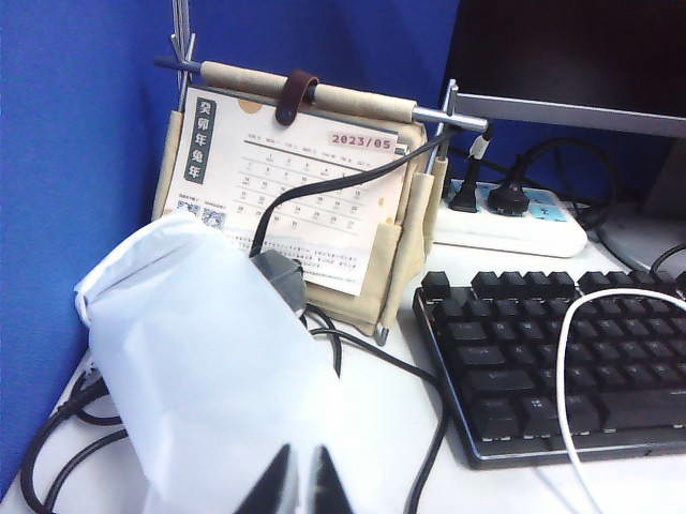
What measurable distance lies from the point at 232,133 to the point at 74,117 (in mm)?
102

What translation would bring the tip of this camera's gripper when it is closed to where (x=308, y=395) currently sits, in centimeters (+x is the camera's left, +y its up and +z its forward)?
(1.1, -2.7, 13.5)

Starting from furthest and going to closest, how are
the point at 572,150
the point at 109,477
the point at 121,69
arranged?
the point at 572,150
the point at 121,69
the point at 109,477

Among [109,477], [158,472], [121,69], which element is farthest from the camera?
[121,69]

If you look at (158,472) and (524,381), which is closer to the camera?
(158,472)

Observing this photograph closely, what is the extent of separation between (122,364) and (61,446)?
0.205 feet

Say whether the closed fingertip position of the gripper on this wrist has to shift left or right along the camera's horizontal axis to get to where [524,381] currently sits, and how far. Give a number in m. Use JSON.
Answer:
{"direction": "right", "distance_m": 0.107}

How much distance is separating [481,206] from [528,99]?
0.121 m

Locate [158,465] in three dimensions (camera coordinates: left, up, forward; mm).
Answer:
(76, -82, 192)

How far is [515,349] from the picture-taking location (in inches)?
11.70

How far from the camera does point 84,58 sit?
0.911 ft

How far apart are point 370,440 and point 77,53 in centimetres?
27.0

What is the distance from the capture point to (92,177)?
29.8cm

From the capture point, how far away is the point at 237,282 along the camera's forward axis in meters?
0.281

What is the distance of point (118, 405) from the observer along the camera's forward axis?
0.216 metres

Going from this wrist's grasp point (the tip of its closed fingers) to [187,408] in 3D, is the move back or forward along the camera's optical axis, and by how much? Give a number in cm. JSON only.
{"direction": "forward", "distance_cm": 11.8}

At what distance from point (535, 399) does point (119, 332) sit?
22.5cm

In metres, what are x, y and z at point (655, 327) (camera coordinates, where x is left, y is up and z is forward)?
(-0.203, -0.046, 0.327)

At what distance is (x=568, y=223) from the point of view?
47.2cm

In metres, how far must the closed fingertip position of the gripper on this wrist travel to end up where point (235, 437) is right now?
0.128

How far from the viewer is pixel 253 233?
0.350 metres

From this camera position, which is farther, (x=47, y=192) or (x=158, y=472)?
(x=47, y=192)

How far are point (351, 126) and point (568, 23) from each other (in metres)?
0.182

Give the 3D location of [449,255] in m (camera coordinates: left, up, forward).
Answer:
(-0.092, 0.003, 0.456)

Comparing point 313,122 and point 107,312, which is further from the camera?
point 313,122

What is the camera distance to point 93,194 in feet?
0.990

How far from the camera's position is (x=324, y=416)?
227 millimetres
